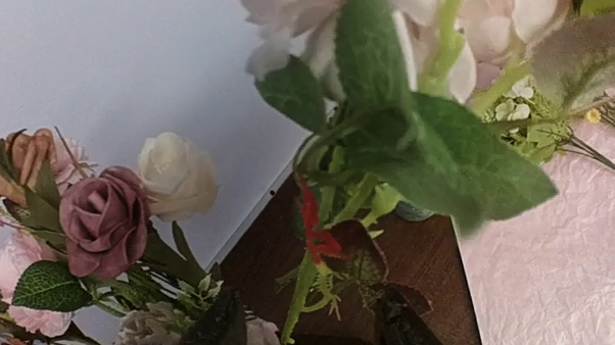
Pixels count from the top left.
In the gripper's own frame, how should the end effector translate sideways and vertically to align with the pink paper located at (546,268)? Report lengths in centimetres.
right 29.0 cm / down 20.5 cm
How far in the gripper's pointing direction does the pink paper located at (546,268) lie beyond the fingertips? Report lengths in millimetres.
roughly 165 mm
